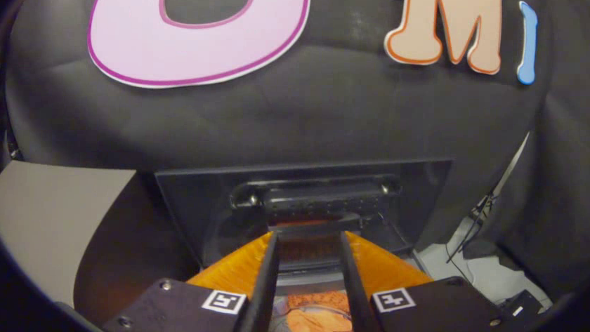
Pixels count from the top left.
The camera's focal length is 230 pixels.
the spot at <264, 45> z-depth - 21 cm
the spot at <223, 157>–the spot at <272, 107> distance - 9 cm
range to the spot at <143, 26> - 16 cm
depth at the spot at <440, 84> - 29 cm
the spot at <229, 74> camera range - 22 cm
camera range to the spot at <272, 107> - 26 cm
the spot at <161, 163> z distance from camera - 26 cm
